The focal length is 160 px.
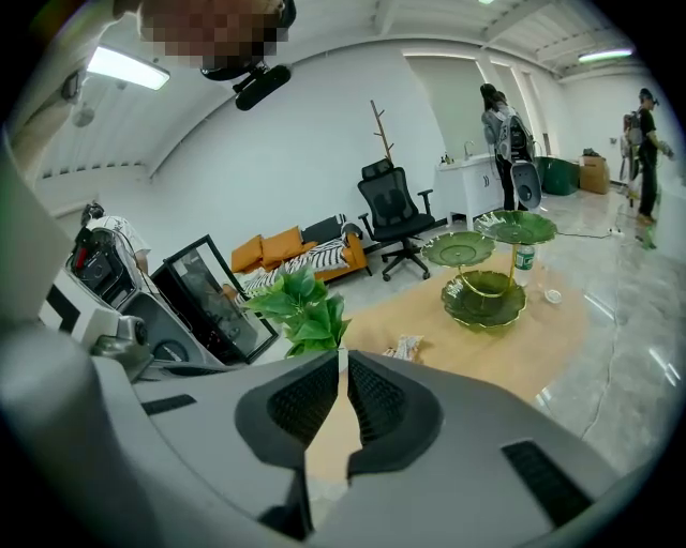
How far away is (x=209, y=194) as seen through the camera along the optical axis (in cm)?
175.7

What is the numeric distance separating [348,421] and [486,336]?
393 millimetres

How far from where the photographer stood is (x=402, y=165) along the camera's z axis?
5.615ft

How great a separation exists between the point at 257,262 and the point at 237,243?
0.53m

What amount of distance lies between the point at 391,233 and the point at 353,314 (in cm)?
86.1

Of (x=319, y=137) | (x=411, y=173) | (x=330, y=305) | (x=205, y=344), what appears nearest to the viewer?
(x=330, y=305)

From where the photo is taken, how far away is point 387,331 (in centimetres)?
47.6

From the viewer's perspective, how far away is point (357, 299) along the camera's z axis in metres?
1.46

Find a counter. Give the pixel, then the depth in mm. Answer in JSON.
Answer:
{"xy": [467, 177], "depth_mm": 1329}

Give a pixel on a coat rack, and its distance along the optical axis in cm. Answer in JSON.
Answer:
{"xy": [382, 132], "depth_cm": 139.3}

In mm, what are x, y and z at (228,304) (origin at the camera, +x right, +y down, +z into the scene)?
(-923, 266, 1160)

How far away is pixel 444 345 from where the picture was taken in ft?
1.17

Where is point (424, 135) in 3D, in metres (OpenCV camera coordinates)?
(1.044, -1.713, 1.527)

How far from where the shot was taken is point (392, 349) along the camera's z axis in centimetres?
39.9

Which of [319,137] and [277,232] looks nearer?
[319,137]

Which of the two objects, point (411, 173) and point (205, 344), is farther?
point (411, 173)

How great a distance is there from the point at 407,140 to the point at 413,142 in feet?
0.24

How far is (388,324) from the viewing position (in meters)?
0.49

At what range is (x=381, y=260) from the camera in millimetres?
1900
